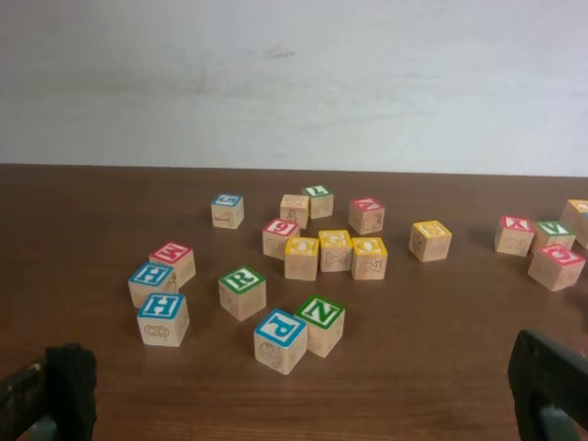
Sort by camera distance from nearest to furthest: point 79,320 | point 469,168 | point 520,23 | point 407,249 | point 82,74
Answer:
point 79,320
point 407,249
point 520,23
point 82,74
point 469,168

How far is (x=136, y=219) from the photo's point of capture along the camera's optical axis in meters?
0.489

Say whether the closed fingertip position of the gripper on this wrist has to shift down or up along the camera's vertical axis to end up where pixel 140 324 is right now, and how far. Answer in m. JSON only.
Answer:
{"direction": "down", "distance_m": 0.046}

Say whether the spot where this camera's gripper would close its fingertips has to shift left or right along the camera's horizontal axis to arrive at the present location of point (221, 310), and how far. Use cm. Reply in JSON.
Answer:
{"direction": "left", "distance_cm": 6.3}

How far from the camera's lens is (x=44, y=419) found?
0.251 feet

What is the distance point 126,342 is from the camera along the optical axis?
318 mm

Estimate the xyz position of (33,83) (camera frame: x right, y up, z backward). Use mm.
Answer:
(-382, 200, -574)

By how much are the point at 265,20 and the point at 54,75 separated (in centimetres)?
31.6

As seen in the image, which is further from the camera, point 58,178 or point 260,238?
point 58,178

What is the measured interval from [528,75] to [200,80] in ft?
1.490

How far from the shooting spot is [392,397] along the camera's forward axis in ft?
0.914

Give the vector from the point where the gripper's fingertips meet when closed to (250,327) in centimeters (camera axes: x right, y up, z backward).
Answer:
(-3.5, -5.6, -24.0)

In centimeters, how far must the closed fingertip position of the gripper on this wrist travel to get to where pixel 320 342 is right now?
21.6

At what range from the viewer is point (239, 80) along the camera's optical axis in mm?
560

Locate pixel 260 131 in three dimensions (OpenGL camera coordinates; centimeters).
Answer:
(-5.1, 13.3, -59.7)

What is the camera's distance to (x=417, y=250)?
0.425 metres

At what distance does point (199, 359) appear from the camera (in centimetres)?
30.4

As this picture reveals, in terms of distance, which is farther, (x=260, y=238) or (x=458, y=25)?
(x=458, y=25)

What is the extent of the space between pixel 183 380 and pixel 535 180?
57.3 cm

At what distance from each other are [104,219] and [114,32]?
0.259m

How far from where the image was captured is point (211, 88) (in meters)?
0.568

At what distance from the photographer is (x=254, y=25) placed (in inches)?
20.61

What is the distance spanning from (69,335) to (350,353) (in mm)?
230

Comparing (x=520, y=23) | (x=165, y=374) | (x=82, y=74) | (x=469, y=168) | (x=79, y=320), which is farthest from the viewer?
(x=469, y=168)

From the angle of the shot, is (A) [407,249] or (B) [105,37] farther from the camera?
(B) [105,37]

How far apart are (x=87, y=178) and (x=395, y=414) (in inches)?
21.12

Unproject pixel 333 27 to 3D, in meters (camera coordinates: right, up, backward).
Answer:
(0.052, 0.253, -0.521)
